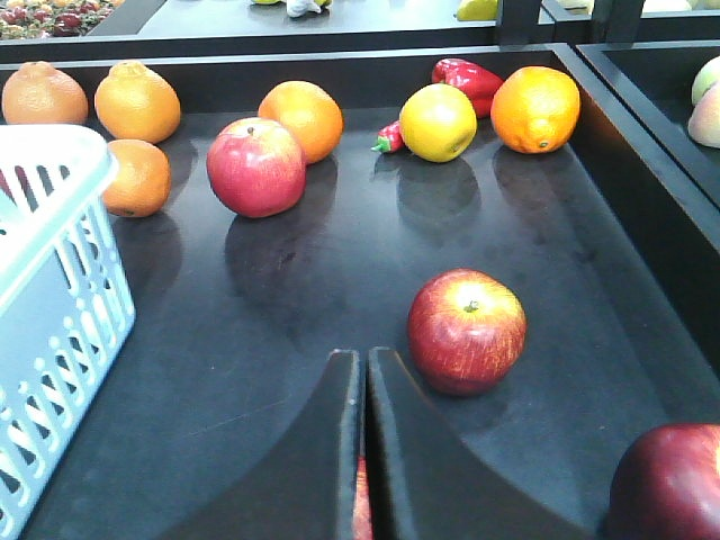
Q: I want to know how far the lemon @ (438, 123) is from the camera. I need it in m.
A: Estimated at 0.594 m.
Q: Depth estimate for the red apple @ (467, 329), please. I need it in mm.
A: 338 mm or so.
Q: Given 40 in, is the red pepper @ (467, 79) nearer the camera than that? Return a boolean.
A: True
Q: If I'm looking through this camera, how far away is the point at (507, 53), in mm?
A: I'd say 734 mm.
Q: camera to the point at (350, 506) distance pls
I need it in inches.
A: I'd say 2.6 in.
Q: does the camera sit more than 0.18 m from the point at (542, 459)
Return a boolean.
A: True
